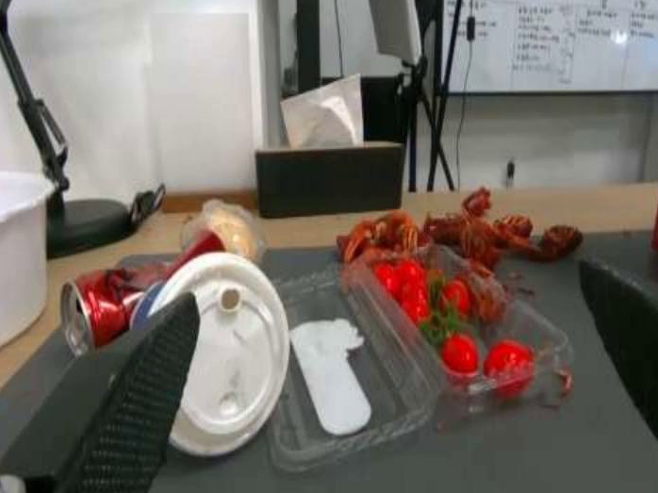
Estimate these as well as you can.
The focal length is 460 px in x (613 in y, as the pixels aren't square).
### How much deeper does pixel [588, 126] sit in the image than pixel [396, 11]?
157.8 centimetres

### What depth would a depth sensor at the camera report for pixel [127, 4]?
73.5 centimetres

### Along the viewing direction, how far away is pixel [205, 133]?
74.0 centimetres

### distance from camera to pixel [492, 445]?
27.6 centimetres

